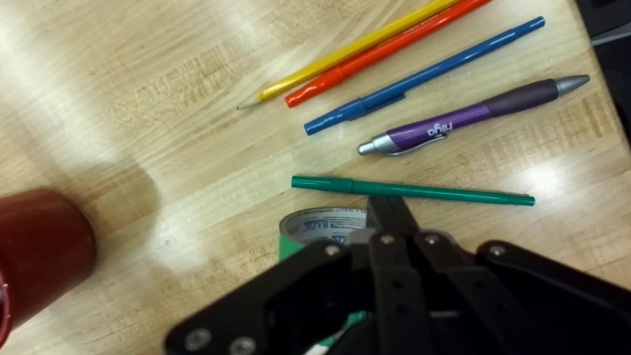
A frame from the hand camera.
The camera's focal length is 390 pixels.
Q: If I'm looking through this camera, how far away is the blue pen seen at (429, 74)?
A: It's 23.2 cm away.
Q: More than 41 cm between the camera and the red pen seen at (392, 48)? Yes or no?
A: no
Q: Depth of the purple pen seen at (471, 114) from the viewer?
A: Looks like 23.0 cm.
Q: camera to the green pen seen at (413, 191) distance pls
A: About 24.9 cm.
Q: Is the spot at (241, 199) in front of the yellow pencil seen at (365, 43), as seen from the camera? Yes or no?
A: no
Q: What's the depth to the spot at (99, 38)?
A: It's roughly 25.7 cm from the lens.
